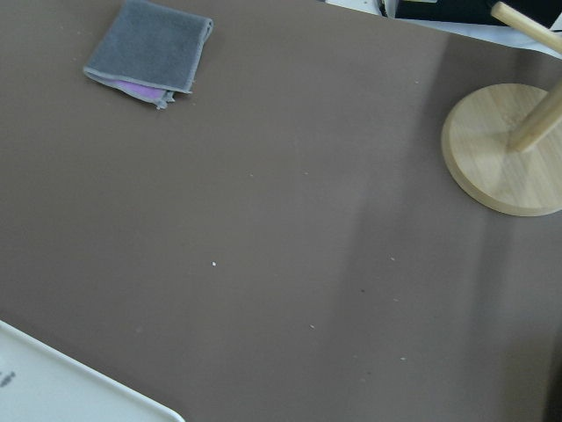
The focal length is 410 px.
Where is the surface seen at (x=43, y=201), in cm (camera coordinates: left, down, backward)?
(24.8, -0.8, -42.2)

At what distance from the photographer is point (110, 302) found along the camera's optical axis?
38.9 centimetres

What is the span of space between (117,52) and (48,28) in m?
0.102

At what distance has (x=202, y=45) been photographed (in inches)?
18.82

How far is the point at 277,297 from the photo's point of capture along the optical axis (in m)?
0.389

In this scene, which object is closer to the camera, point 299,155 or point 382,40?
point 299,155

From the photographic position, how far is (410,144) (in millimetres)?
438

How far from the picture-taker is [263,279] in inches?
15.53

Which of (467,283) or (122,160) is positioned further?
(122,160)

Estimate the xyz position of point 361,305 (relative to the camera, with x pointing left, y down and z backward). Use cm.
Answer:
(-7.6, 9.1, -38.6)

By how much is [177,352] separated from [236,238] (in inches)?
4.71

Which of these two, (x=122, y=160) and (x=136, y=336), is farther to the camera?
(x=122, y=160)

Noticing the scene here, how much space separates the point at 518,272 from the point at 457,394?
131mm

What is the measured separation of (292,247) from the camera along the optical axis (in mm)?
404

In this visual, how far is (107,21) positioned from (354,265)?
413 mm

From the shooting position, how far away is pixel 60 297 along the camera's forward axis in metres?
0.391

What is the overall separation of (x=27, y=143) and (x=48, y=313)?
18.9cm

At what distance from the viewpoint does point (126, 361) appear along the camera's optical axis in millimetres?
372

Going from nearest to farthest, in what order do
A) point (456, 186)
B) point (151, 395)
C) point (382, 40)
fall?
point (151, 395) < point (456, 186) < point (382, 40)

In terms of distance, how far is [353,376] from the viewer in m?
0.367

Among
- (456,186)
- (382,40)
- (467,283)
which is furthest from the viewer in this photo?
(382,40)

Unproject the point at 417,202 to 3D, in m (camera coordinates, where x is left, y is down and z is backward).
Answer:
(-0.140, -0.007, -0.417)

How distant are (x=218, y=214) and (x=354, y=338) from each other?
180 mm
